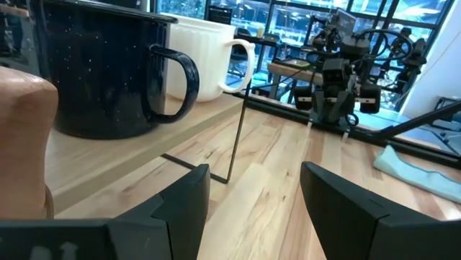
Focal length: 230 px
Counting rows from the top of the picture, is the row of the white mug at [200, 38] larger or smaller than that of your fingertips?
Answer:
Smaller.
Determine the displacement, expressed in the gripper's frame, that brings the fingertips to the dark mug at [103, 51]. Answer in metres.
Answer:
Left 0.090 metres / up 0.053 metres / forward 0.055 metres.
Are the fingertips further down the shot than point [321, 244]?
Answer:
No.
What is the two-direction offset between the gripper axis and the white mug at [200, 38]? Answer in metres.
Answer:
Left 0.045 metres / up 0.064 metres.
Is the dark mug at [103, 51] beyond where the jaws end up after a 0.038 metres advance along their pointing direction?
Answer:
Yes.
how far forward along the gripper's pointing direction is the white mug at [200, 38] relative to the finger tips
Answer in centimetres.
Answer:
16.8 centimetres.
